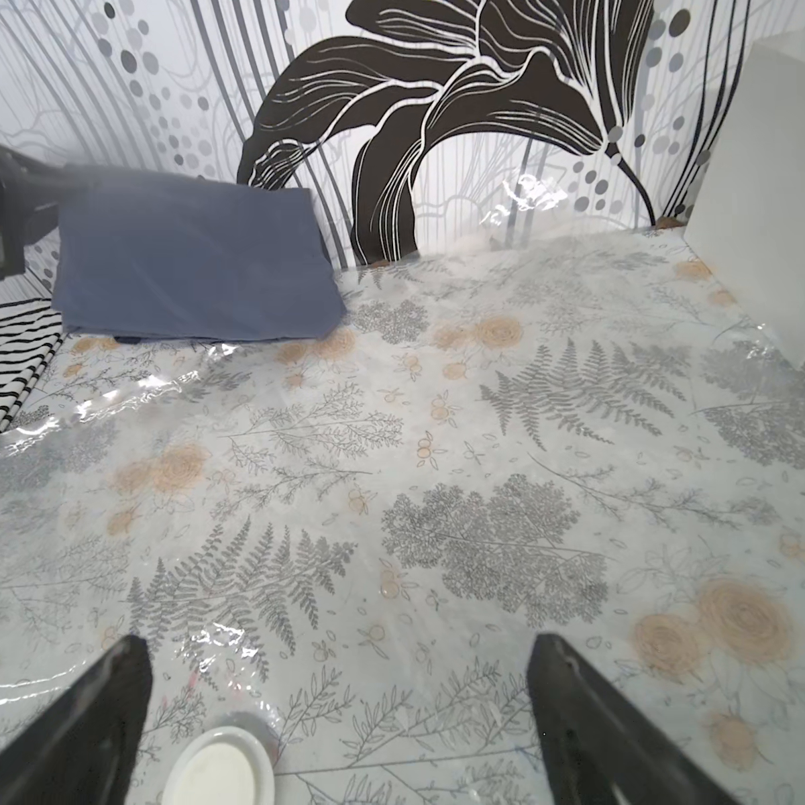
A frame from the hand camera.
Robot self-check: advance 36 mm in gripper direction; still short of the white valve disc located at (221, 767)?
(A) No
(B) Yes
B
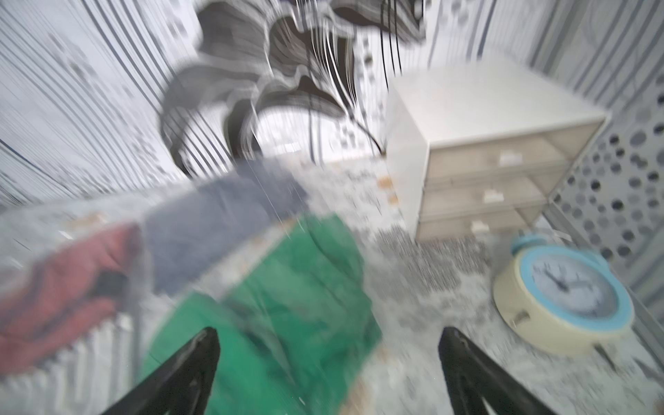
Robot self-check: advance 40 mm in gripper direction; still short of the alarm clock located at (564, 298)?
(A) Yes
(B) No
A
